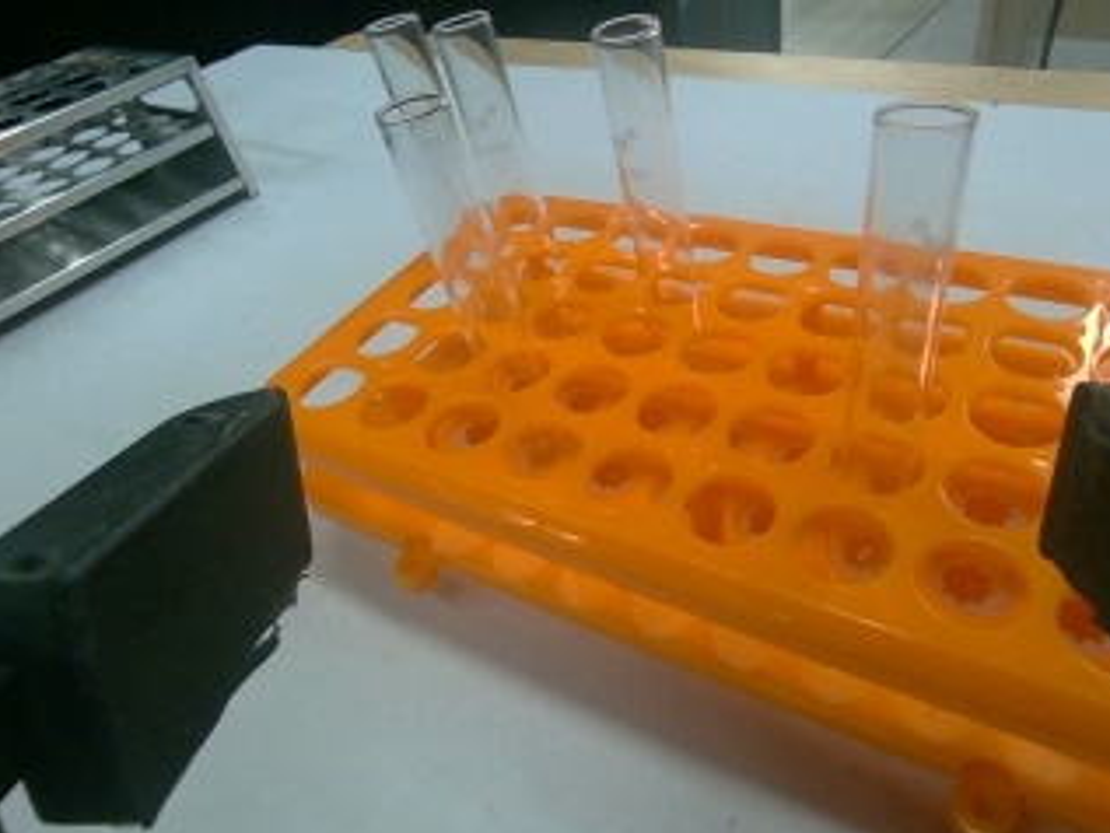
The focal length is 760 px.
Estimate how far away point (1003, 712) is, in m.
0.121
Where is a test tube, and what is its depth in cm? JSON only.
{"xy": [628, 40], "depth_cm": 15.9}
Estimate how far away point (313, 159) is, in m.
0.443
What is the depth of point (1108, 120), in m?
0.346
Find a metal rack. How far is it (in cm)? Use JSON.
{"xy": [43, 169], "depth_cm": 34.7}
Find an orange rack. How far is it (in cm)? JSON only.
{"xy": [607, 477], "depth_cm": 16.7}
